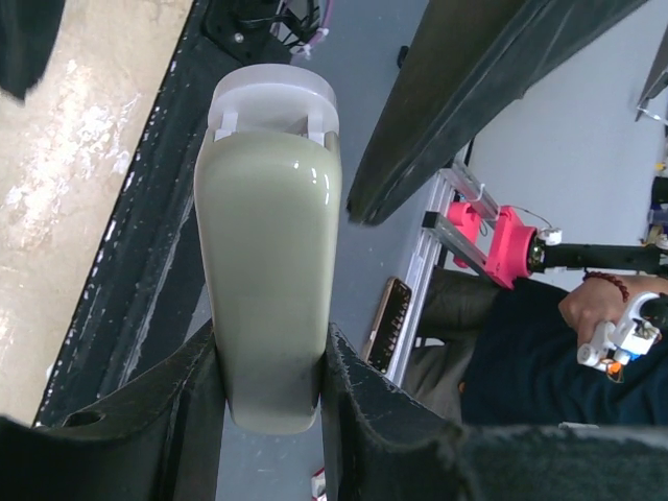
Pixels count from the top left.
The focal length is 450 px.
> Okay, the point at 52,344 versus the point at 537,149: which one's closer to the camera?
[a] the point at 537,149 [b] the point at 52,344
b
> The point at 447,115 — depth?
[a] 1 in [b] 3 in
b
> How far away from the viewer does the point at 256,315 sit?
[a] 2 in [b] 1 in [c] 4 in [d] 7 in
c
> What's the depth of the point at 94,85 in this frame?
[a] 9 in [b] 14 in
b
